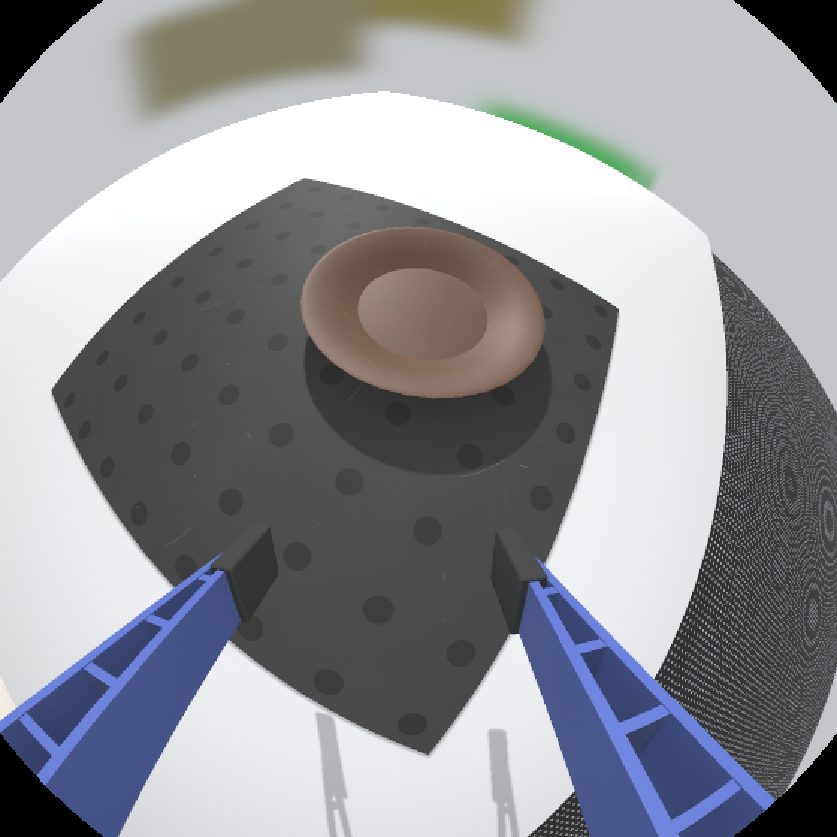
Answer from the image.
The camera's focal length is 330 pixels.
Question: Hey, is the hand aimed at the plate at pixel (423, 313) to within about 40 mm? (yes/no)
Answer: no

Question: Figure out whether pixel (528, 346) lies left or right of the hand.
Answer: Right for pixel (528, 346).

Question: What is the two-direction offset between the gripper axis and pixel (488, 169)? (in millimetres)
Answer: Move 104 mm to the right and 323 mm up to align with pixel (488, 169).

Question: Where do I need to move, side to side and up and down, to be pointing at pixel (275, 189)? (in millimetres)
Answer: About 137 mm to the left and 253 mm up.

Question: how far up or down should you move the gripper, in its own frame, to line up on pixel (528, 346)? (in millimetres)
Answer: About 66 mm up.

